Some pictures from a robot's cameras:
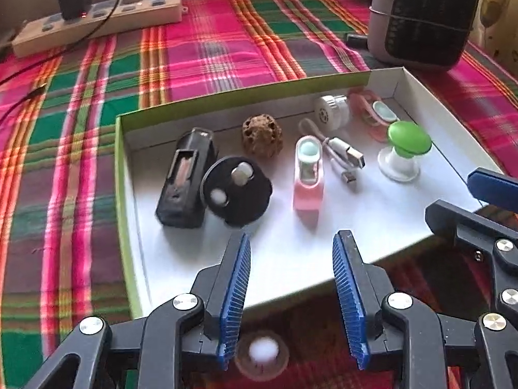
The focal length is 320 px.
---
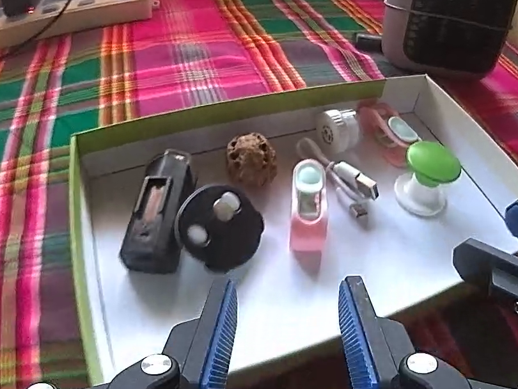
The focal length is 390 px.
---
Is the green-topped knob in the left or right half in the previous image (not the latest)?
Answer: right
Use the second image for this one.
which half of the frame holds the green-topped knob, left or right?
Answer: right
